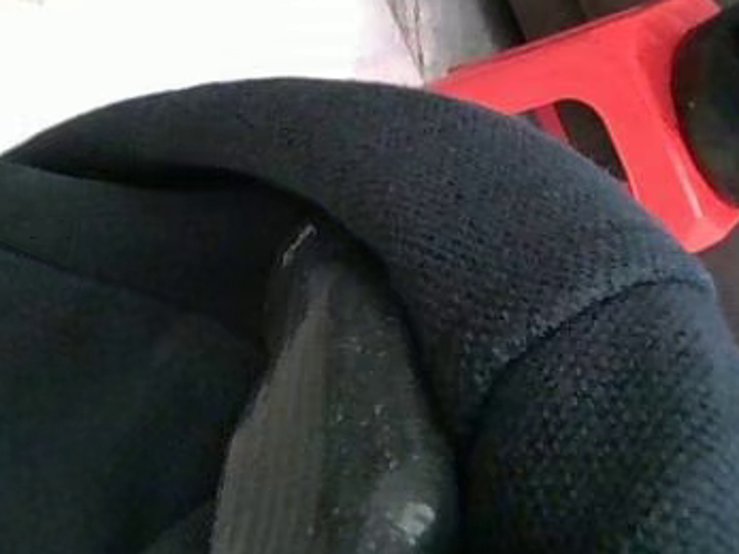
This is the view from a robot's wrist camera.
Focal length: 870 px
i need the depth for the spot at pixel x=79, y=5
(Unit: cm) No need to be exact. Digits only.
90
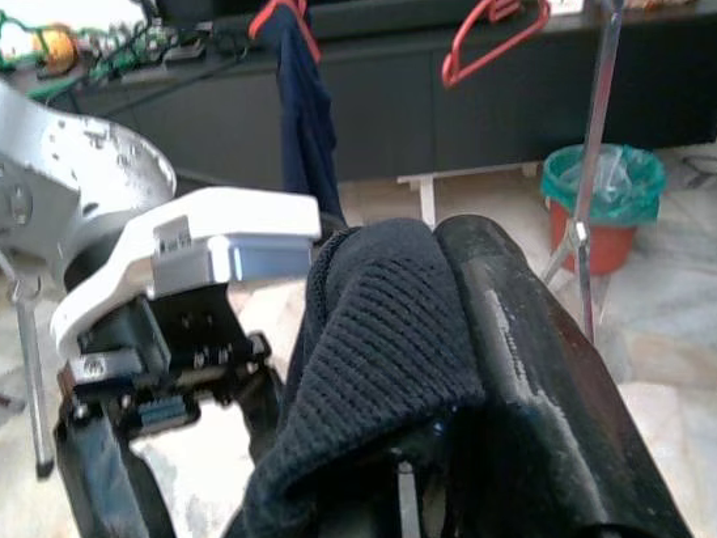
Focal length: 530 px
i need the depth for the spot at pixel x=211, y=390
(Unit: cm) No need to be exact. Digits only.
20
